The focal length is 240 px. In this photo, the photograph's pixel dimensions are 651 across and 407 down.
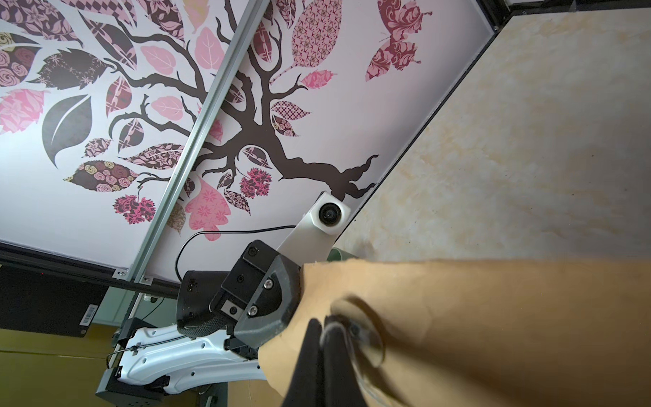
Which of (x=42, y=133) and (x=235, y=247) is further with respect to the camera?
(x=235, y=247)

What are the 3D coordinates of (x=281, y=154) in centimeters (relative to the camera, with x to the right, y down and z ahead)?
(-11.2, -11.8, 60.1)

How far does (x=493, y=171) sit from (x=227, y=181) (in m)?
0.57

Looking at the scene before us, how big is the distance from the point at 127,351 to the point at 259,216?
15.33 inches

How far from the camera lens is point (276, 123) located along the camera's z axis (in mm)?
559

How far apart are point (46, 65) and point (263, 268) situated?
0.55 meters

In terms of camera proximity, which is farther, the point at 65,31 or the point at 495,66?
the point at 495,66

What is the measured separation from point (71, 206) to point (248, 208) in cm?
38.1

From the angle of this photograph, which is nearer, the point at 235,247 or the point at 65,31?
the point at 65,31

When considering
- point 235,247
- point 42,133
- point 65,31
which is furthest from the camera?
point 235,247

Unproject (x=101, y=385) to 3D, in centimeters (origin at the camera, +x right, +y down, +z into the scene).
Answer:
(-29.1, 22.1, 31.5)

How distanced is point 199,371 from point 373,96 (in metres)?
0.62

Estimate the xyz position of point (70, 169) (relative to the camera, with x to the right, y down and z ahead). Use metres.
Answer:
(-0.537, -0.067, 0.491)

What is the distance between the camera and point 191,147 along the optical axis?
0.51 metres

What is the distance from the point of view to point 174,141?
51.8cm

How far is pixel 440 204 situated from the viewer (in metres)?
0.49

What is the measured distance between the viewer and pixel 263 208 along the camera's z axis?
0.67 meters

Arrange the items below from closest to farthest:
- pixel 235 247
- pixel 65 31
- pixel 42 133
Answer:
pixel 65 31 < pixel 42 133 < pixel 235 247

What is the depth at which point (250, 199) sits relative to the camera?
2.105 feet

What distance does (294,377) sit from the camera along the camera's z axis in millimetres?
67

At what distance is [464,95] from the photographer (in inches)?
21.05

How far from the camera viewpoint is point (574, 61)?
1.282 ft

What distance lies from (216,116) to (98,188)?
12.06 inches
